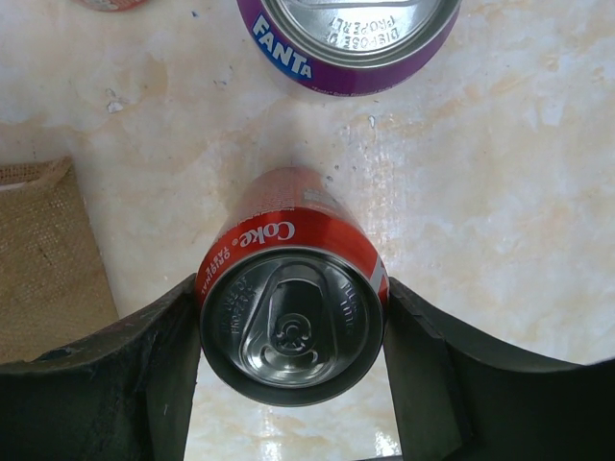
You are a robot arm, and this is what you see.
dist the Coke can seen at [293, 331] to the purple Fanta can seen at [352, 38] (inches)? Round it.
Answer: about 3 inches
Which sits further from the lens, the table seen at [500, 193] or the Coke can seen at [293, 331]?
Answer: the table
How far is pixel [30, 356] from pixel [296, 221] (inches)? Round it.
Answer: about 6 inches
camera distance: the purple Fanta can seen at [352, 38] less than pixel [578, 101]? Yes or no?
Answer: yes
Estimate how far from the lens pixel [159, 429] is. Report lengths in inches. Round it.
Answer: about 4 inches
